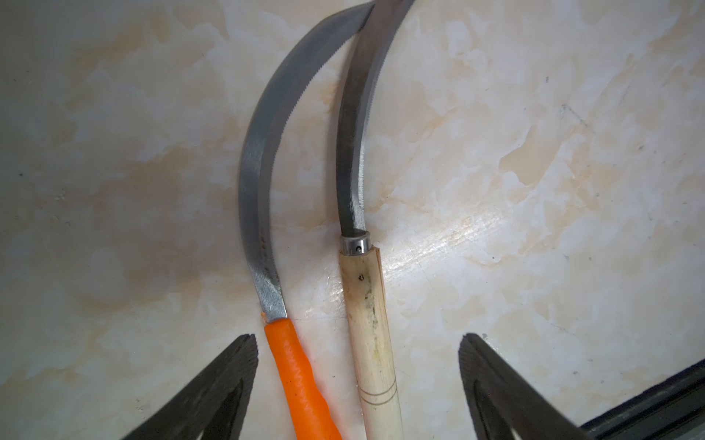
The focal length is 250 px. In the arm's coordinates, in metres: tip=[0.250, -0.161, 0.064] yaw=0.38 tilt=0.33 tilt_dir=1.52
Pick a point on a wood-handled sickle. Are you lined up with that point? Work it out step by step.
Wood-handled sickle: pixel (361, 266)
Spot straight below the gripper: (345, 300)
Gap right in the picture ≈ 0.008 m
Gap up in the picture ≈ 0.018 m
Picture right, in the arm's axes = (cos(yaw), sin(yaw)) = (cos(0.38), sin(0.38)) = (0.929, 0.371)
Picture up, in the arm's axes = (-sin(yaw), cos(yaw)) = (-0.371, 0.929)
Move = gap right × picture right + gap up × picture up = 0.008 × (0.929, 0.371) + 0.018 × (-0.371, 0.929) = (0.001, 0.020) m
Target = tip + move = (0.250, -0.161) + (0.001, 0.020) = (0.251, -0.141) m
Length of the move = √(0.001² + 0.020²) = 0.02002 m
Lined up (within 0.02 m)? 0.02002 ≥ 0.02, so no
